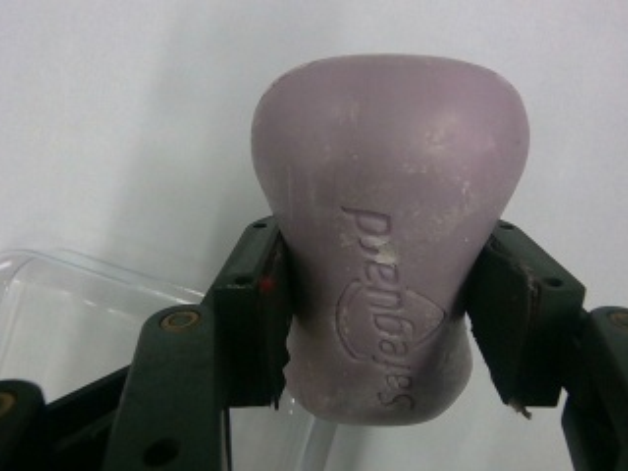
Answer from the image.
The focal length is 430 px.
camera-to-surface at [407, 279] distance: 7.6 centimetres
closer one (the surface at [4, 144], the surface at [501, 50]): the surface at [501, 50]
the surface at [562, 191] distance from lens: 15.1 centimetres
